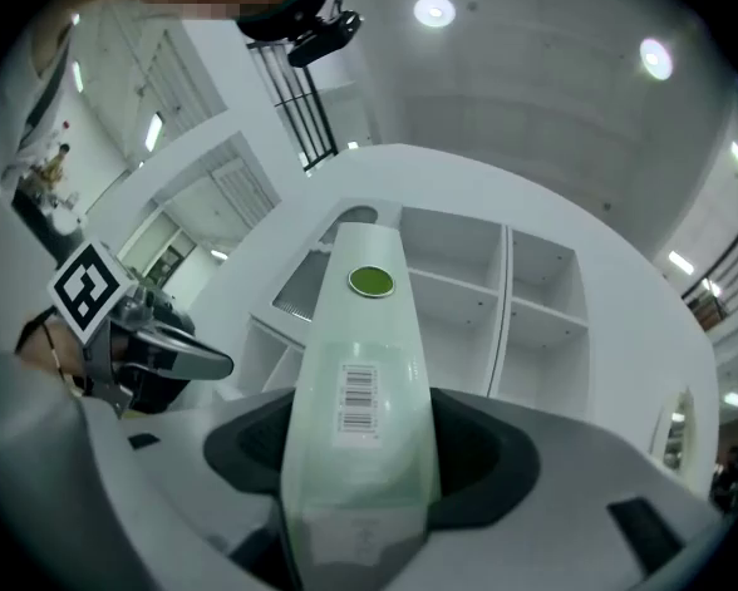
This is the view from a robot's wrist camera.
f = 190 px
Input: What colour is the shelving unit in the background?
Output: The shelving unit is white.
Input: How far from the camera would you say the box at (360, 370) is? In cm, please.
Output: Approximately 9.0 cm
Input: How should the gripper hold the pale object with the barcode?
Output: Grip both sides firmly but gently.
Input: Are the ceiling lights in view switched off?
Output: No, the ceiling lights are on.
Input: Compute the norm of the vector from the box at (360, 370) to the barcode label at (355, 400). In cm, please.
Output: Approximately 1.5 cm
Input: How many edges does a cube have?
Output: Twelve edges
